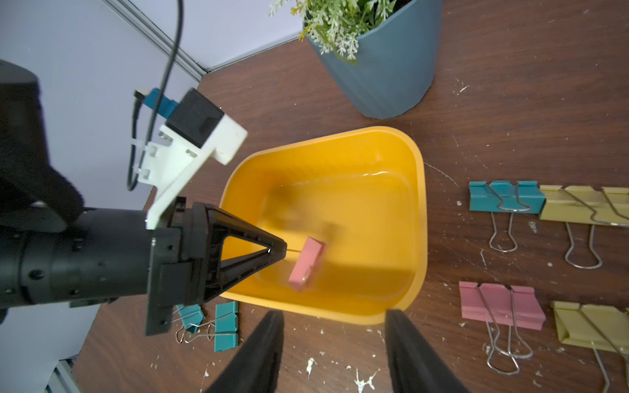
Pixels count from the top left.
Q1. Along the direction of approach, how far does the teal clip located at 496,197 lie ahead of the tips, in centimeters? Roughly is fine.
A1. 11 cm

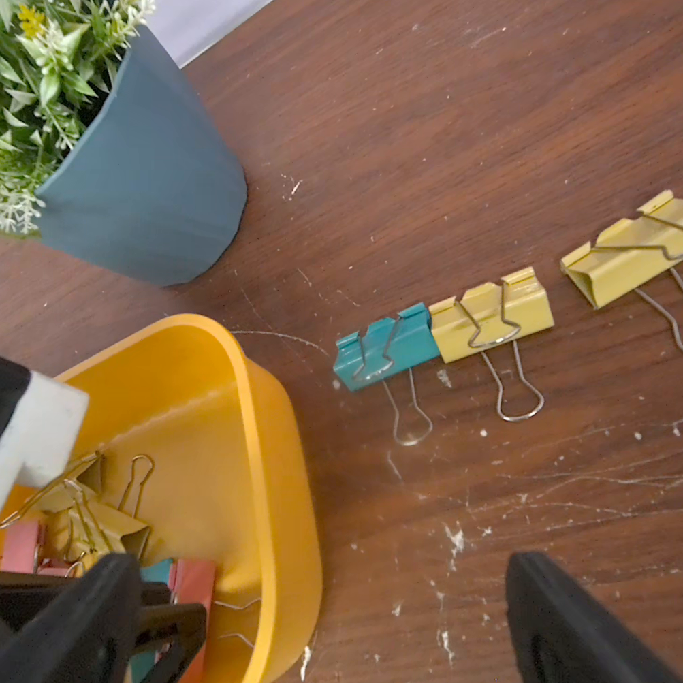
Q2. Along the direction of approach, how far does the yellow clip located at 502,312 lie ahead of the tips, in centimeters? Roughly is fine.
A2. 13 cm

